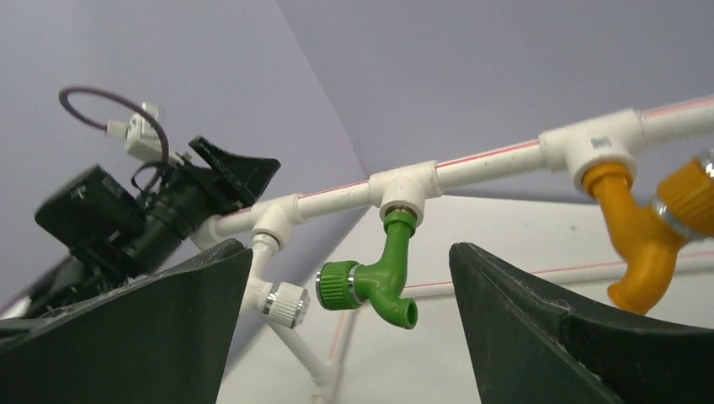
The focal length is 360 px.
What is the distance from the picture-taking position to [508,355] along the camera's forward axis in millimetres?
92

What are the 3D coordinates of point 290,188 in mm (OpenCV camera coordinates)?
(-160, -31, 919)

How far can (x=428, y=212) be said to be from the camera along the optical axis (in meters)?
0.897

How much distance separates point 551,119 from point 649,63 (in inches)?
6.35

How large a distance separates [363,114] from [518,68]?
412 mm

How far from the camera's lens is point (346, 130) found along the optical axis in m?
1.028

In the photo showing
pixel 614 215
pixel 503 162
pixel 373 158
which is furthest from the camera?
pixel 373 158

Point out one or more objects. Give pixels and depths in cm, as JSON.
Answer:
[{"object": "white pipe", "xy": [488, 161], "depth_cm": 29.0}]

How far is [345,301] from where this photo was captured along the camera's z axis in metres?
0.270

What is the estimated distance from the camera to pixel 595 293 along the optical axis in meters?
0.558

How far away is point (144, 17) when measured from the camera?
25.93 inches

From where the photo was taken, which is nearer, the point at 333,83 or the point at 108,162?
the point at 108,162

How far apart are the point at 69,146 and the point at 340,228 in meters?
0.652

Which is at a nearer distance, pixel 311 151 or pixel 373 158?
pixel 311 151

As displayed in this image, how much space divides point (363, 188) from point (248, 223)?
0.148 meters

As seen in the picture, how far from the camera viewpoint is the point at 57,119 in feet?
1.905

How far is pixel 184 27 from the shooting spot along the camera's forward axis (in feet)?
2.327

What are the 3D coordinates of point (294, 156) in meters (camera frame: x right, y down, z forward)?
(-0.151, -0.109, 0.917)
